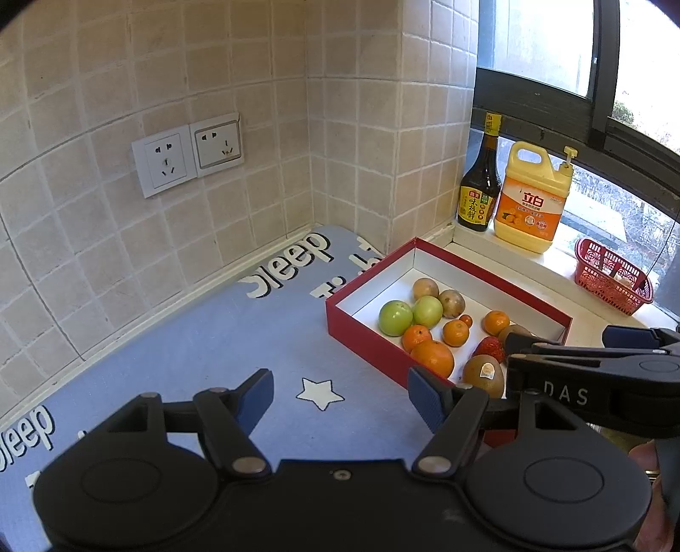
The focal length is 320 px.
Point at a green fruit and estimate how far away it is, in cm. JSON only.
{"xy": [395, 317], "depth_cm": 44.8}
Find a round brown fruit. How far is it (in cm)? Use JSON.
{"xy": [483, 372], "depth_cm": 35.4}
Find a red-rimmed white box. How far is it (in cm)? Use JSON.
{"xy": [402, 269], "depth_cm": 55.7}
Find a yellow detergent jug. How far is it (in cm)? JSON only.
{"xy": [534, 192], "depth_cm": 52.8}
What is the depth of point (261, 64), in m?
0.410
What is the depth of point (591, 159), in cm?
43.5
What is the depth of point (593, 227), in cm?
53.9
